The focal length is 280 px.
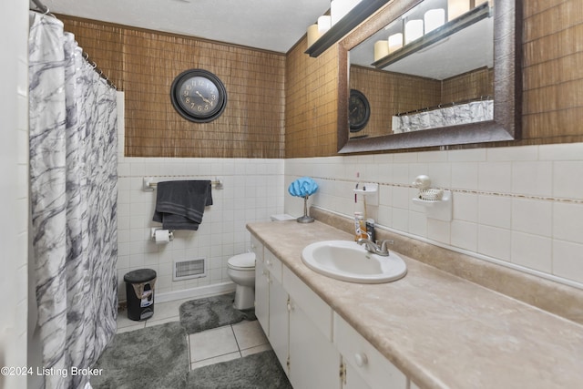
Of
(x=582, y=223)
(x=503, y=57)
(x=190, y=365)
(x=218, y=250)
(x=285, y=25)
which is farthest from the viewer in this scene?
(x=218, y=250)

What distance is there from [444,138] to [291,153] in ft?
5.70

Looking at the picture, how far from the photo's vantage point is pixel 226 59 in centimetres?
268

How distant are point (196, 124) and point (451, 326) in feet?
8.15

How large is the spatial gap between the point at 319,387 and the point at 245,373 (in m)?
0.71

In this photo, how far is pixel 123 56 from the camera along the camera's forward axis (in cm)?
237

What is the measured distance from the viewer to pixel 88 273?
1.54 meters

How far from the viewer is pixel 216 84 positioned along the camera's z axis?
264 centimetres

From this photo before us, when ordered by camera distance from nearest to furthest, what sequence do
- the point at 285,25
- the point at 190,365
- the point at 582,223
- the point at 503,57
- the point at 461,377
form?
the point at 461,377 → the point at 582,223 → the point at 503,57 → the point at 190,365 → the point at 285,25

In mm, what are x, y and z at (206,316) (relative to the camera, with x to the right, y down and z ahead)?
(-696, 997, 2291)

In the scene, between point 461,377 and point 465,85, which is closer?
point 461,377

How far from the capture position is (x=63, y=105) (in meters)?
1.25

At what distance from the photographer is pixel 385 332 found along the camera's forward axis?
755 mm

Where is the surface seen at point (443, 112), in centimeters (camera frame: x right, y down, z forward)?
(67, -36, 123)

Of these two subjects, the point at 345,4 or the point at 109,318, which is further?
the point at 109,318

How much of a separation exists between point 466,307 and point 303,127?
6.45 feet

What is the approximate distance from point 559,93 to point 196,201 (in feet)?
7.90

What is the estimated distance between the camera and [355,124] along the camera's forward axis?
1818 millimetres

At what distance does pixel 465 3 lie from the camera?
1.13 metres

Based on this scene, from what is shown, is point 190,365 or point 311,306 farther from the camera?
point 190,365

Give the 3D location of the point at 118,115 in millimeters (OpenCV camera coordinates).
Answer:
(-1457, -669, 2367)

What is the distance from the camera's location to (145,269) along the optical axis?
2391 millimetres

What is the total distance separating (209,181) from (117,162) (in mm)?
752
